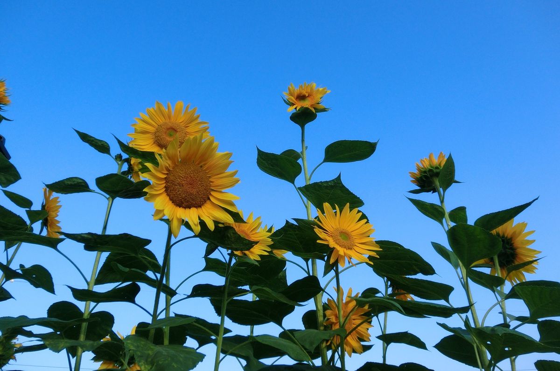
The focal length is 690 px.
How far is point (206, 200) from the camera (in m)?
1.102
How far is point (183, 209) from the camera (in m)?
1.082
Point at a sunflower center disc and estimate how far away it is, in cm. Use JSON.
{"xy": [187, 186], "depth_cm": 108.9}
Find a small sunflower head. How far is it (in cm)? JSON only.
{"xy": [305, 97], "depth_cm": 171.6}
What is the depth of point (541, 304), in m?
1.241
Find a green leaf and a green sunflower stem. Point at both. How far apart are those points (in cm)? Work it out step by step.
Green leaf: pixel (109, 242), depth ≈ 111.2 cm
Green sunflower stem: pixel (313, 261), depth ≈ 143.6 cm
Difference across the image ≈ 35.3 cm
Depth difference = 143.6 - 111.2 = 32.4 cm
Straight-line distance = √(difference across the image² + depth difference²) = √(35.3² + 32.4²) = 47.9 cm
